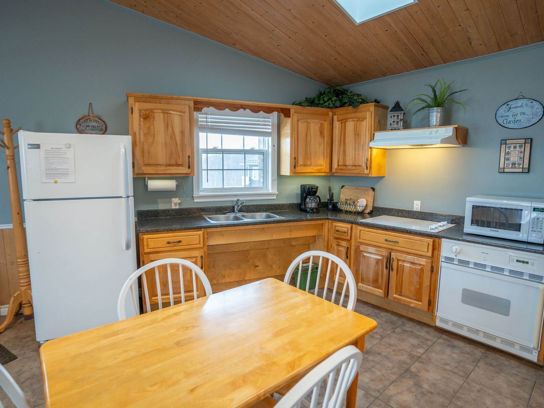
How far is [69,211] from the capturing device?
2.34 metres

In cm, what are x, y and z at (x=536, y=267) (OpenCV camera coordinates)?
(179, 43, 225)

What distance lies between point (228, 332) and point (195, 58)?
2.99 m

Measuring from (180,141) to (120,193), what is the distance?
0.81 m

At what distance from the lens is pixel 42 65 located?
9.15 ft

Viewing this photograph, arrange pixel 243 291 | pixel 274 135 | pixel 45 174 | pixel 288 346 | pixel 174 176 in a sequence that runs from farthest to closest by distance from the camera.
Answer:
pixel 274 135 → pixel 174 176 → pixel 45 174 → pixel 243 291 → pixel 288 346

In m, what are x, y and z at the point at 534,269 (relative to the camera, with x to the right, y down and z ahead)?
(1.78, 0.45, 2.26)

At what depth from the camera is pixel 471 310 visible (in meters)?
2.58

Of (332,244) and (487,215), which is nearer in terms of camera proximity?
(487,215)

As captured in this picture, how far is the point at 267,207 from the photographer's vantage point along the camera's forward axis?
3.82 m

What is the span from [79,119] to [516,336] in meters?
4.01

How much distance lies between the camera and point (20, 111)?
2769 mm

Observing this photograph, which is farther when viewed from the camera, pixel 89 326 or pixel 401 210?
pixel 401 210

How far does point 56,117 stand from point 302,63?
256cm

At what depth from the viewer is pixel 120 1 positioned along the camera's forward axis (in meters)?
2.91

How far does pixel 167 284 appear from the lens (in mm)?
2871

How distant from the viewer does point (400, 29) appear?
273 centimetres

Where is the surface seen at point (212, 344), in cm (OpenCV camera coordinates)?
(-23, 53, 119)

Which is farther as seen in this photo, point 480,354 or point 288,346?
point 480,354

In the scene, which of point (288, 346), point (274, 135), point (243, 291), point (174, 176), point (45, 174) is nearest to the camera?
point (288, 346)

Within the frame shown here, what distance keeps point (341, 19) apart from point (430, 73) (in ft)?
3.78

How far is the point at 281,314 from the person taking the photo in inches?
57.2

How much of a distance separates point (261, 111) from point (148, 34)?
1.35 m
